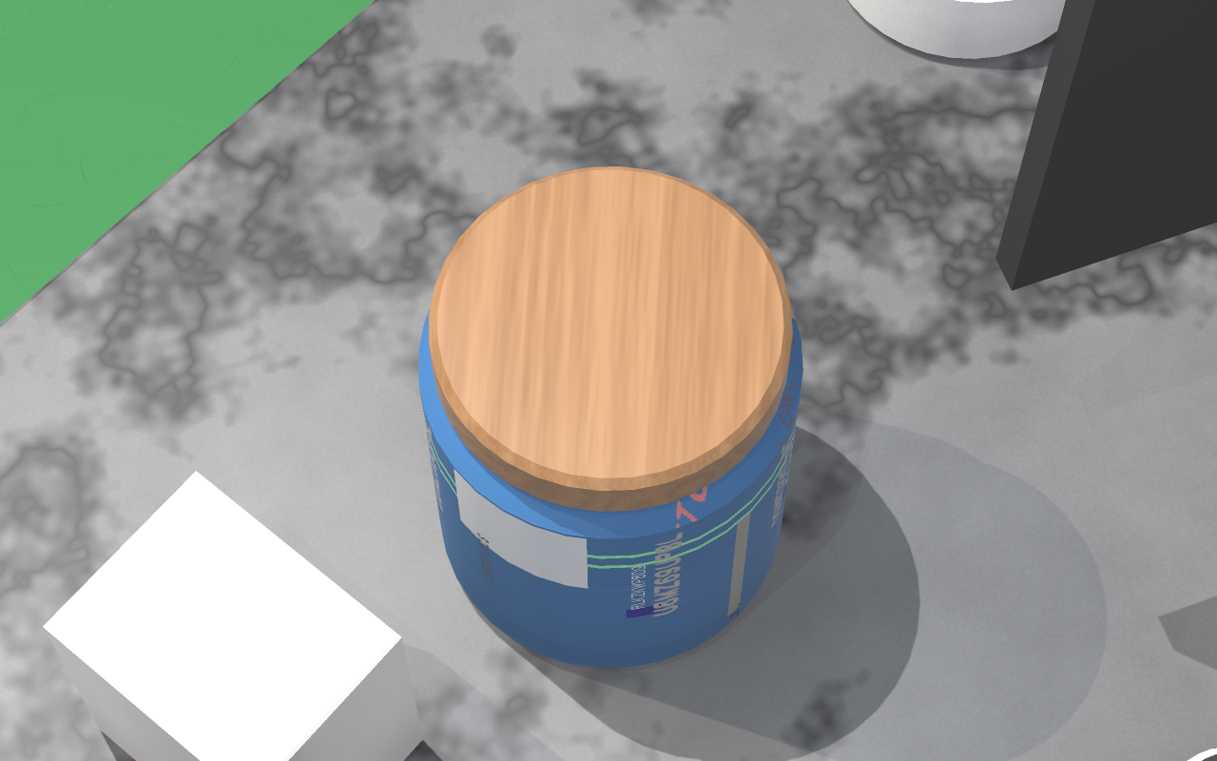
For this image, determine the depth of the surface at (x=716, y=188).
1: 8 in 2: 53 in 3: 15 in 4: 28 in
4
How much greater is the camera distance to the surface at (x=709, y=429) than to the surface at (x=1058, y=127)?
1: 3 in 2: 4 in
1
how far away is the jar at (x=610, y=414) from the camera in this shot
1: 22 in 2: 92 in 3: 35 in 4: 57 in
1
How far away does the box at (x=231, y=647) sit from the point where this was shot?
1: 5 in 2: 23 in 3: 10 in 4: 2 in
2
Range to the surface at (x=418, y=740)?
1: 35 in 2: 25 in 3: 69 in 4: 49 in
2
